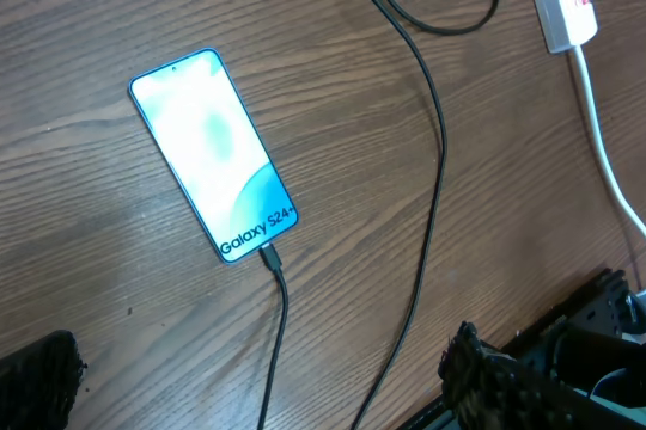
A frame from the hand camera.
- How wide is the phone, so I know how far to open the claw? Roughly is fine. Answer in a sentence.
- A gripper closing on the phone needs an opening of about 7 cm.
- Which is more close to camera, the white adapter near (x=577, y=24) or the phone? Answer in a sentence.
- Of the phone and the white adapter near (x=577, y=24), the one nearer the lens is the phone.
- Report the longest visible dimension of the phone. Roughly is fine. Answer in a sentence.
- From one end to the other, the phone is roughly 16 cm.
